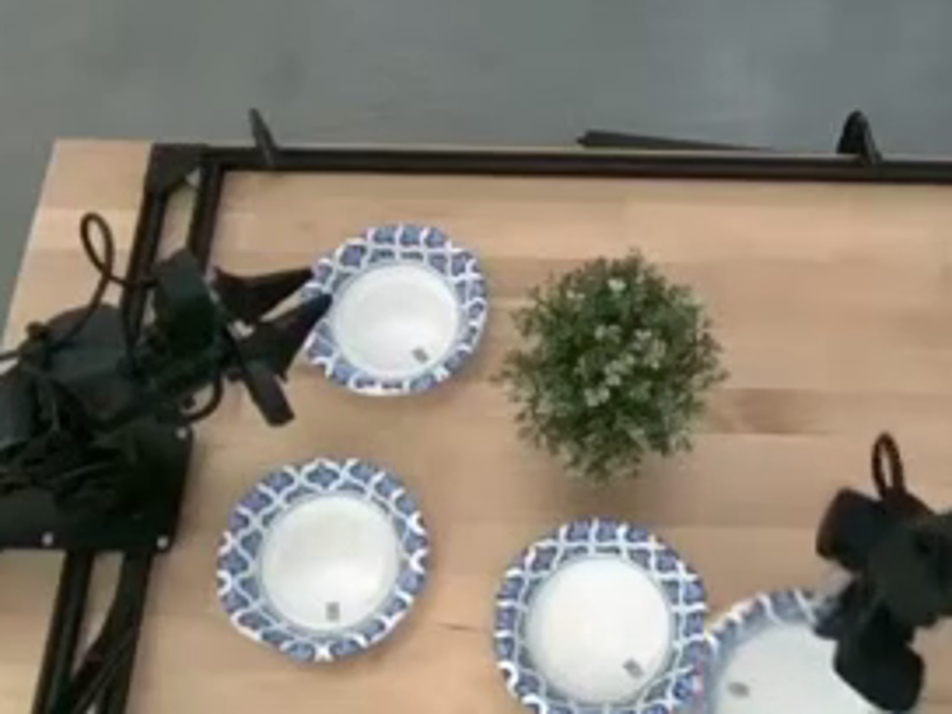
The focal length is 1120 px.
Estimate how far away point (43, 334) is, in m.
0.797
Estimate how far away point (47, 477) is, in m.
0.903
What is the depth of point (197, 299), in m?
0.844
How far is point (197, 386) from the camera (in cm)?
89.3
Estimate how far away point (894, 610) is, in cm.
80.6
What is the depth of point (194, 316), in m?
0.850
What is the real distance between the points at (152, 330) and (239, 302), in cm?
7.6
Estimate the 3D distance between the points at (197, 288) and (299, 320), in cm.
9.1
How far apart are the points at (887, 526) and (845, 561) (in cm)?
5.0
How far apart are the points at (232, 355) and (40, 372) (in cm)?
14.4
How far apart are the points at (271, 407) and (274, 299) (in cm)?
12.5
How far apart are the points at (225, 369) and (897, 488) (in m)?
0.545
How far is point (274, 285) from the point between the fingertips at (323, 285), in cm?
4.0
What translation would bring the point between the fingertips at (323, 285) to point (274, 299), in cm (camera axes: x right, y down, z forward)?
-4.3, 1.2, 0.4
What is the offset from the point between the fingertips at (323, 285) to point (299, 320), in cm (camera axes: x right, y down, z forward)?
-1.2, 3.0, -3.4
